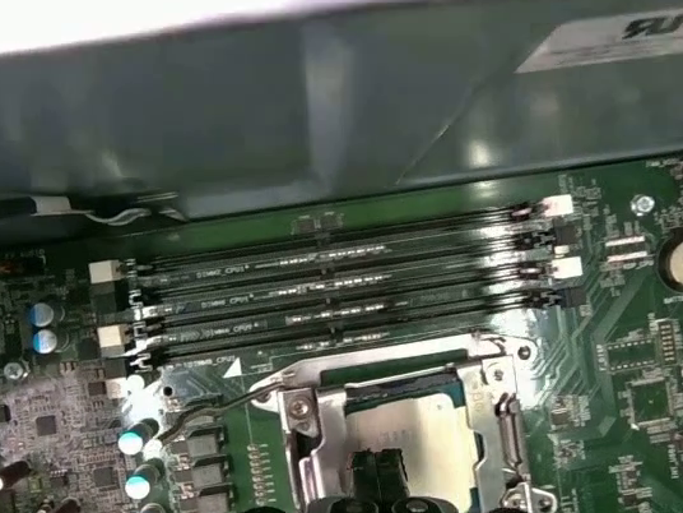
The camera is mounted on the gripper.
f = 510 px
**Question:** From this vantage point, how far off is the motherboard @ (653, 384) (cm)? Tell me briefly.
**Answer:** I'd say 18.3 cm.

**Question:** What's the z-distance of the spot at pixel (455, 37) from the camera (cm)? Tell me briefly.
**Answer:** It's roughly 6.6 cm from the lens.

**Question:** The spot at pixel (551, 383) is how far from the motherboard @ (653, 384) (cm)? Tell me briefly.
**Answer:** I'd say 3.9 cm.

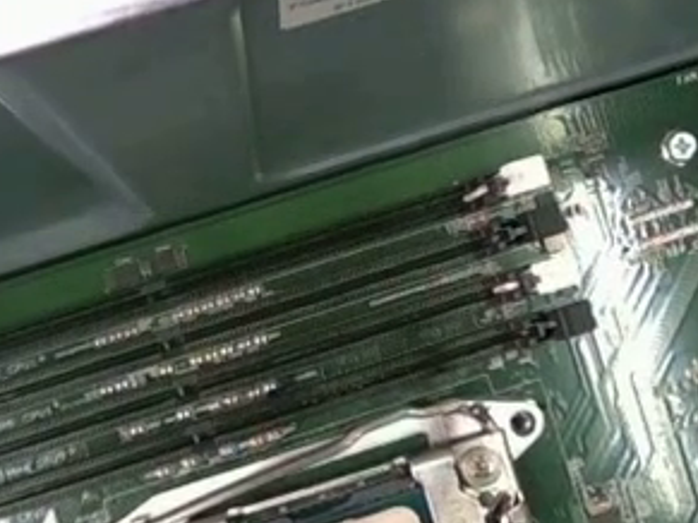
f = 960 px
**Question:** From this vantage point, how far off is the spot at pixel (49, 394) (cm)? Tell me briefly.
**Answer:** I'd say 19.6 cm.

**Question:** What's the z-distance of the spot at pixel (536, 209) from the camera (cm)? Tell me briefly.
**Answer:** It's roughly 19.1 cm from the lens.

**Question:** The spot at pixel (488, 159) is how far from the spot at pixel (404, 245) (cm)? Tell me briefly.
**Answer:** I'd say 2.6 cm.

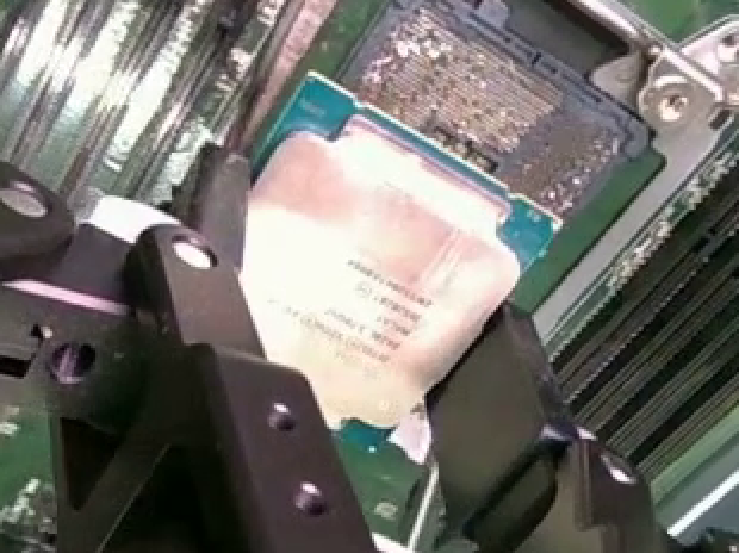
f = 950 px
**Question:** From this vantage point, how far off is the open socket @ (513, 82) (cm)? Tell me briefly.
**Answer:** I'd say 16.6 cm.

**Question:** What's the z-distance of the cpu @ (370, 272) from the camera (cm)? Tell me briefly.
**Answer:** It's roughly 14.4 cm from the lens.

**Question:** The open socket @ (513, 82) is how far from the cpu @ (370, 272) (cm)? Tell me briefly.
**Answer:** I'd say 4.6 cm.

